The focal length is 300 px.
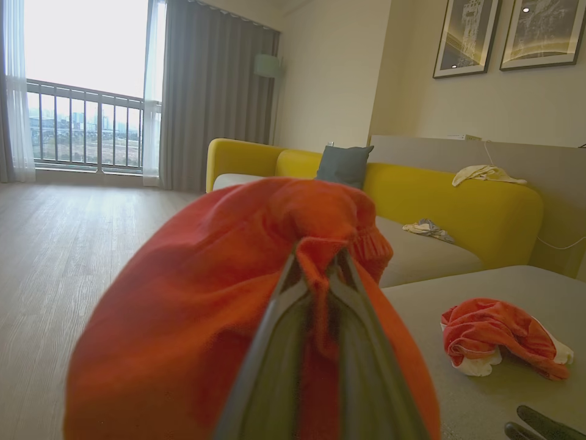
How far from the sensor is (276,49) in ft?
11.134

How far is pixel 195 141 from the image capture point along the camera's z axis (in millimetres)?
3413

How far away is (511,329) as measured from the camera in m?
0.446

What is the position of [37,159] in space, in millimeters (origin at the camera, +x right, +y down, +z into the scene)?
(-2409, -571, 3006)

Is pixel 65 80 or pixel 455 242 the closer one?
pixel 455 242

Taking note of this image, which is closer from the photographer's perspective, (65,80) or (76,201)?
(76,201)

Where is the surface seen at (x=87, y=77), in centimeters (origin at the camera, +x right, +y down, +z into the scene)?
(-200.4, -139.2, 304.7)

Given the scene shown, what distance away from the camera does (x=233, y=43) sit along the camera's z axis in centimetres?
325.2

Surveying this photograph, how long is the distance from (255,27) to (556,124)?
3064 mm

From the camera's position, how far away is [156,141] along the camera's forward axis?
3444 millimetres

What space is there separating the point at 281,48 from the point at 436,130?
88.97 inches

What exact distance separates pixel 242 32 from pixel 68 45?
5.367ft

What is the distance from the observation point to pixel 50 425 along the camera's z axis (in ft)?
2.334

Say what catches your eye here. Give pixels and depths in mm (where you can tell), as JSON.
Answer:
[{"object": "fabric", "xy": [214, 305]}, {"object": "cushion", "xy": [342, 166], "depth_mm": 1858}, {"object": "yellow-backed sofa", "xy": [445, 207], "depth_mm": 1342}]

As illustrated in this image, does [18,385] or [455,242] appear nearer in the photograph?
[18,385]

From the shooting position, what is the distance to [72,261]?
150.3cm

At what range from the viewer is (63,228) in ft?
6.308

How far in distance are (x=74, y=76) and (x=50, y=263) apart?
7.882ft
